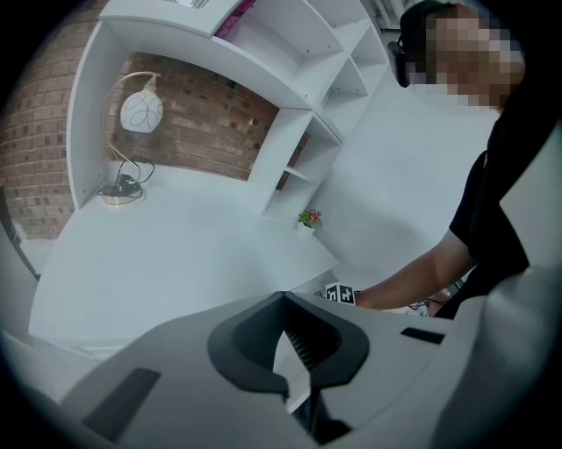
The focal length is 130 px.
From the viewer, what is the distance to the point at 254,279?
13.29 inches

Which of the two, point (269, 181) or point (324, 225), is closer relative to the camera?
point (269, 181)

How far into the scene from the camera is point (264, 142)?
606 mm

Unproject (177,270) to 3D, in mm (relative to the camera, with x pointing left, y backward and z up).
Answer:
(239, -250, -106)

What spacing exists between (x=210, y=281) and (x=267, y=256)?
202 millimetres

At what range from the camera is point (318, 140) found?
0.692 m

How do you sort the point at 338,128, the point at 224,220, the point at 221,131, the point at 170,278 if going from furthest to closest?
1. the point at 338,128
2. the point at 221,131
3. the point at 224,220
4. the point at 170,278

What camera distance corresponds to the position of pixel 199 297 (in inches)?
9.11

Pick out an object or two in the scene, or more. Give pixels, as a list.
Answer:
- globe lamp (133, 113)

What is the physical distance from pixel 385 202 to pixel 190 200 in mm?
956

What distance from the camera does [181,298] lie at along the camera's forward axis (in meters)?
0.209

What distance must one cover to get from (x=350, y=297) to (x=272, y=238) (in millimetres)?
354

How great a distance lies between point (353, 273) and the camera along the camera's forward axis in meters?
0.741

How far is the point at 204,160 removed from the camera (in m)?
0.586

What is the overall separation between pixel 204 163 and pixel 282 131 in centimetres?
42.7

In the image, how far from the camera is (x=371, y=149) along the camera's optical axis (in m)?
0.649

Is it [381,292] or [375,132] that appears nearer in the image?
[381,292]

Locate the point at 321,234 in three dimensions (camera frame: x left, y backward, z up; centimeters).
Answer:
(-28.2, -90.0, -6.9)
